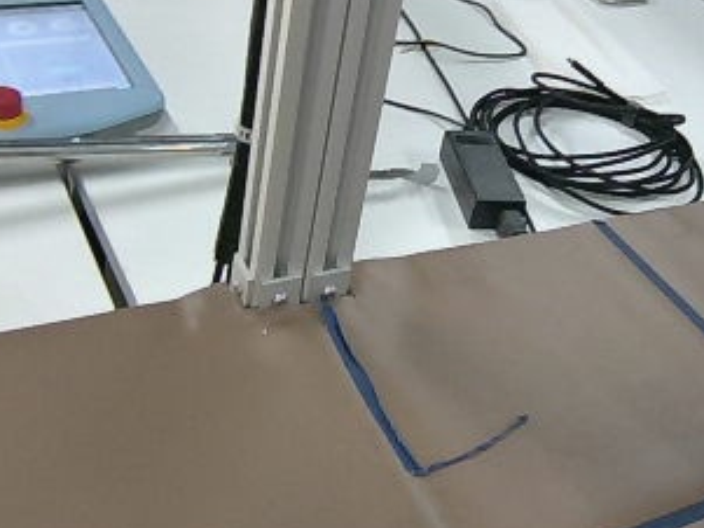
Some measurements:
- depth reading for the spot at pixel (354, 505): 552 mm.
- farther item, the spot at pixel (471, 199) vs the spot at pixel (57, 484): The spot at pixel (471, 199).
- depth to the spot at pixel (370, 496): 558 mm.
- the spot at pixel (57, 484) / the spot at pixel (370, 496) distance: 148 mm.
- the spot at pixel (157, 323) observed depth: 630 mm.
- the spot at pixel (461, 398) depth value: 619 mm.
- dist the spot at pixel (461, 398) to the spot at pixel (471, 199): 282 mm.
